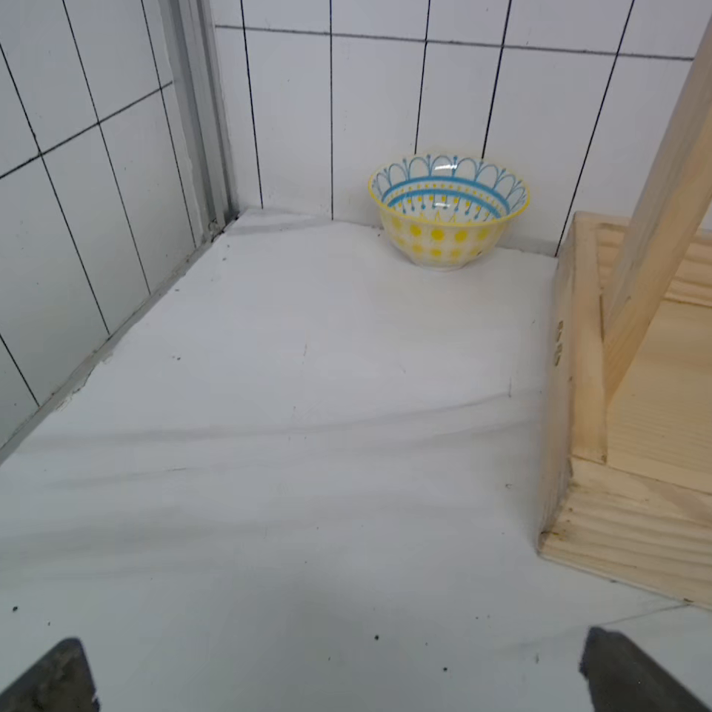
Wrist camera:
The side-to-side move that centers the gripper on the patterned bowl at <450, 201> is 0.097 metres right.
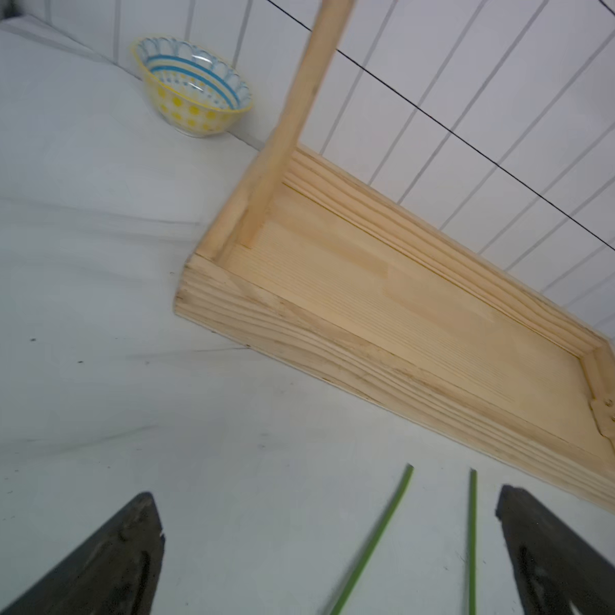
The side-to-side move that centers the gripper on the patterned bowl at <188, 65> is 0.141 metres left.
